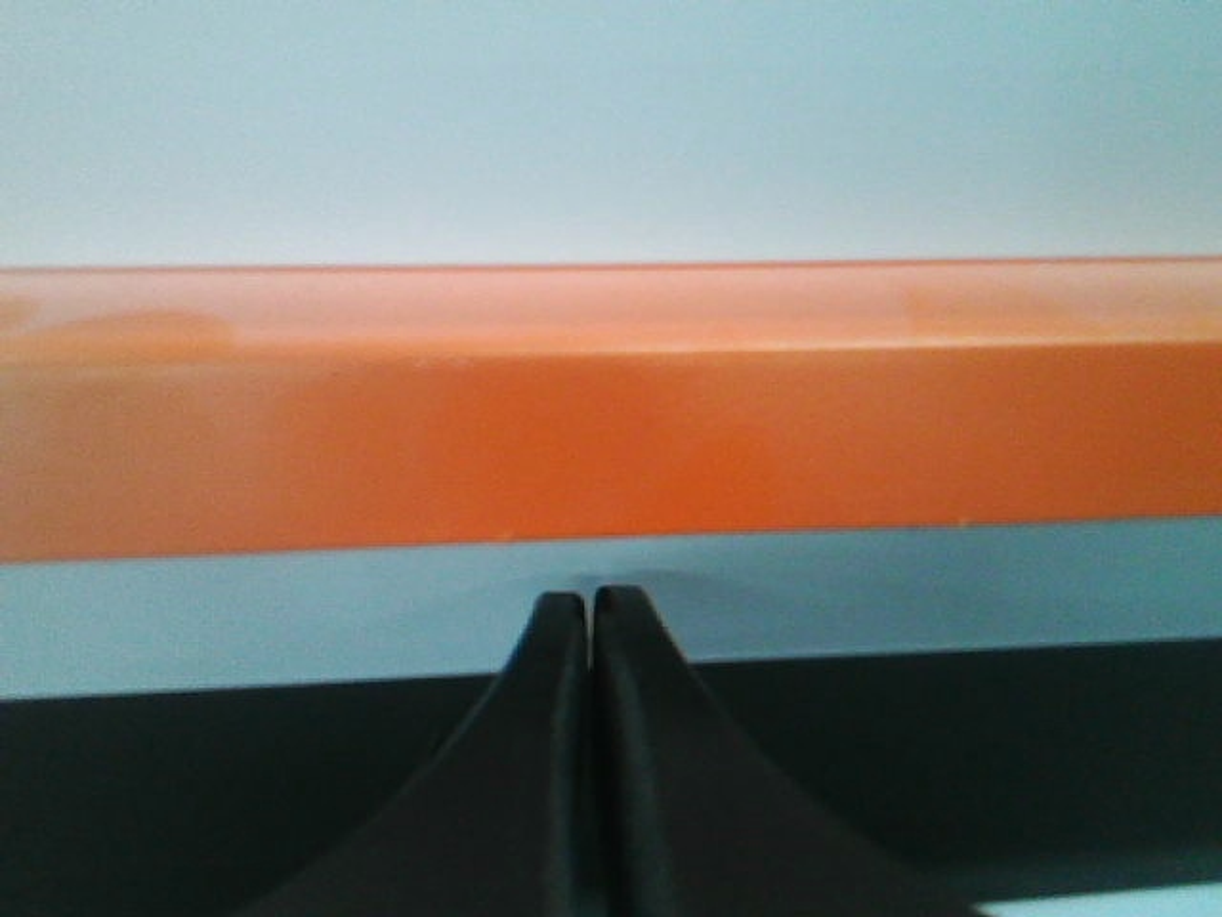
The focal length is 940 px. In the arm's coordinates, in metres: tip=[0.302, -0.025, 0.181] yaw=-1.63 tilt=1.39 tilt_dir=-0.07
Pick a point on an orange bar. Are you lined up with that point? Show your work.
Orange bar: pixel (193, 411)
Spot straight below the gripper: (591, 650)
Offset right in the picture ≈ -0.043 m
Offset up in the picture ≈ -0.005 m (measured in the arm's xy plane; from this camera angle, the point appears above the landing spot)
Picture right, in the arm's axes = (cos(yaw), sin(yaw)) = (cos(-1.63), sin(-1.63)) = (-0.059, -0.998)
Picture up, in the arm's axes = (-sin(yaw), cos(yaw)) = (0.998, -0.059)
Move = offset right · picture right + offset up · picture up = -0.043 · (-0.059, -0.998) + (-0.005) · (0.998, -0.059) = (-0.002, 0.043) m
Target = tip + move = (0.302, -0.025) + (-0.002, 0.043) = (0.300, 0.018) m
Distance to move = √((-0.002)² + 0.043²) = 0.043 m
Lined up (within 0.02 m)? 0.043 ≥ 0.02, so no
